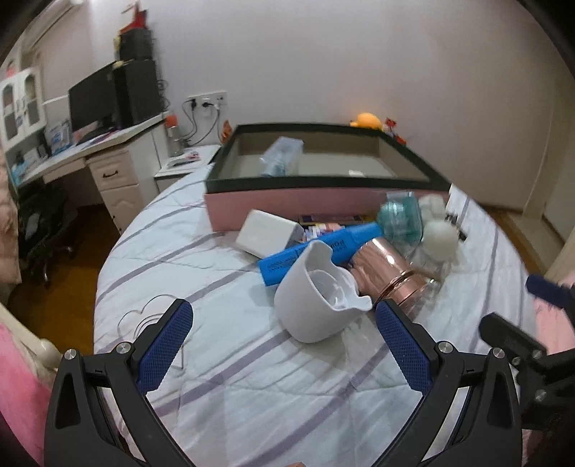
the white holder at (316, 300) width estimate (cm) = 5.7
